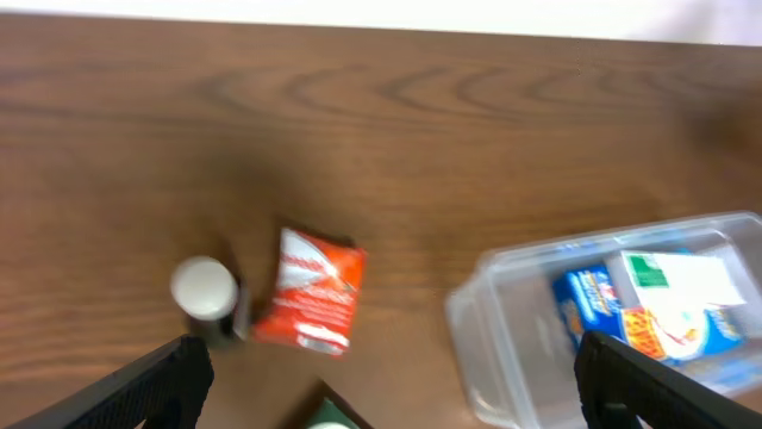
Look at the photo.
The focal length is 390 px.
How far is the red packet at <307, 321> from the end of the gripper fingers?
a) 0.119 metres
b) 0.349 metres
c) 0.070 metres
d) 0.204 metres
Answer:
d
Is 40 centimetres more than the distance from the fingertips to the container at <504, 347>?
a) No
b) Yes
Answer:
b
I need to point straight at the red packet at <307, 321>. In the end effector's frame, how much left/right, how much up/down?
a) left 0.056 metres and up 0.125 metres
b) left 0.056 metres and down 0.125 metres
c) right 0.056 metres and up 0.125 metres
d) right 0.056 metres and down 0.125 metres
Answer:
b
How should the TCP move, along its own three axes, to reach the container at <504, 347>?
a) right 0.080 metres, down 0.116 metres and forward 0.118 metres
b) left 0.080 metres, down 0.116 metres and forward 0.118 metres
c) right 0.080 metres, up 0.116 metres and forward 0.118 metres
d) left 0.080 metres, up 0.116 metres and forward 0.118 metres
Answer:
a
